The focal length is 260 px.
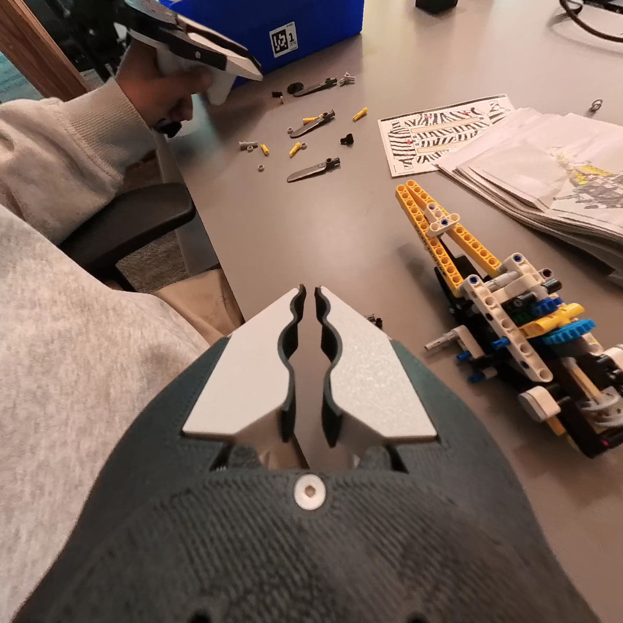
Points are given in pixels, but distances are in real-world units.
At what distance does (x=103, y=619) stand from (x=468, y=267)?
0.764 feet

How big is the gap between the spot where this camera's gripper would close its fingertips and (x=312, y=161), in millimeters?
226

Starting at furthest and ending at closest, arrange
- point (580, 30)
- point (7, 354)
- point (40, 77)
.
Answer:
point (40, 77) > point (580, 30) > point (7, 354)

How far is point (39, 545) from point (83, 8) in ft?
1.361

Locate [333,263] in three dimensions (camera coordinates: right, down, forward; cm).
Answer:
(2.0, -4.5, 24.5)

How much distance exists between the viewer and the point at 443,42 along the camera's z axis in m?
0.368

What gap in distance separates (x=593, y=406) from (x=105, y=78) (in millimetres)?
2459

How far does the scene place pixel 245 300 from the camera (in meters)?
0.243

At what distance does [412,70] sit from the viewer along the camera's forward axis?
0.353 metres

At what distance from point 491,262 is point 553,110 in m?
0.239

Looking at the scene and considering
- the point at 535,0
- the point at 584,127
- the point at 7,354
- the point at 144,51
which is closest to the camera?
the point at 7,354

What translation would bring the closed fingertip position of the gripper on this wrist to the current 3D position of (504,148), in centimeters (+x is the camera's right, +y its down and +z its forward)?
(19.3, -14.9, 11.0)

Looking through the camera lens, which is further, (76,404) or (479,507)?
(76,404)

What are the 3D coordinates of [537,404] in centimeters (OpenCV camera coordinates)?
(12.2, 5.0, 14.1)

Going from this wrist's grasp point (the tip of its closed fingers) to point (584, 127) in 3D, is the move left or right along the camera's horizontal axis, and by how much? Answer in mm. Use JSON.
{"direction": "right", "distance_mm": 265}

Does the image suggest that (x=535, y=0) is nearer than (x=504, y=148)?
No

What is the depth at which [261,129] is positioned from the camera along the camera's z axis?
1.161 ft

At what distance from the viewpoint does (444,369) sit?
0.190 m

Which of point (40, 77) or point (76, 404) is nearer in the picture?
point (76, 404)

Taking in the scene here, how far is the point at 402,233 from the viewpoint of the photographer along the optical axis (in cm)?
24.6

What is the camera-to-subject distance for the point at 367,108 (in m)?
0.334

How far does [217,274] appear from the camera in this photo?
30.6 cm

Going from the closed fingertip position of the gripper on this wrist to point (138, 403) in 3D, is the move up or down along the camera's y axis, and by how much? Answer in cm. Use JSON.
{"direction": "down", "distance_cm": 7.0}

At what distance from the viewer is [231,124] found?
1.222 feet

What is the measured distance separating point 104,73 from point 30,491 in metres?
2.355

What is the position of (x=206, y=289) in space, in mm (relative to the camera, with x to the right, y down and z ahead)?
(-120, -25, 299)

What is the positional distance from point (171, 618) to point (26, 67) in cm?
200.3
